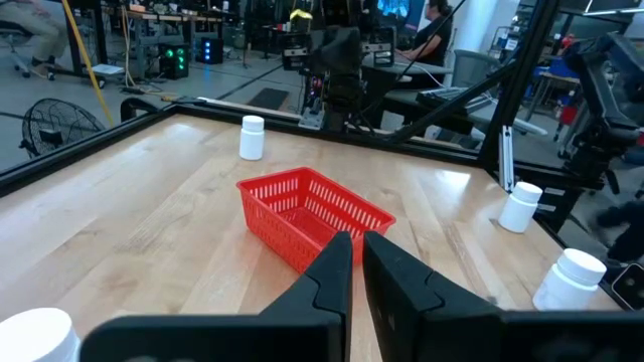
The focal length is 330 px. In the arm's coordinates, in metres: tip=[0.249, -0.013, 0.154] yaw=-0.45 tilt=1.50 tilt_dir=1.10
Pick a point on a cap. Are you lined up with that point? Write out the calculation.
Cap: at (38, 337)
Going straight down, the gripper lands: below the image
Error right in the image ≈ -0.137 m
Error up in the image ≈ 0.023 m
Image right, in the arm's axes = (cos(yaw), sin(yaw)) = (cos(-0.45), sin(-0.45)) = (0.900, -0.435)
Image up, in the arm's axes = (-sin(yaw), cos(yaw)) = (0.435, 0.900)
Move = error right × image right + error up × image up = -0.137 × (0.900, -0.435) + 0.023 × (0.435, 0.900) = (-0.113, 0.080) m
Goal = tip + move = (0.249, -0.013) + (-0.113, 0.080) = (0.136, 0.067) m
Length of the move = √((-0.113)² + 0.080²) = 0.138 m
Lined up (within 0.02 m)? 0.138 ≥ 0.02, so no
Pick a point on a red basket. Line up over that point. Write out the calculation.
Red basket: at (300, 207)
Going straight down, the gripper lands: below the image
Error right in the image ≈ -0.015 m
Error up in the image ≈ 0.303 m
Image right, in the arm's axes = (cos(yaw), sin(yaw)) = (cos(-0.45), sin(-0.45)) = (0.900, -0.435)
Image up, in the arm's axes = (-sin(yaw), cos(yaw)) = (0.435, 0.900)
Move = error right × image right + error up × image up = -0.015 × (0.900, -0.435) + 0.303 × (0.435, 0.900) = (0.118, 0.279) m
Goal = tip + move = (0.249, -0.013) + (0.118, 0.279) = (0.367, 0.266) m
Length of the move = √(0.118² + 0.279²) = 0.303 m
Lined up before moving (within 0.02 m)? 0.303 ≥ 0.02, so no
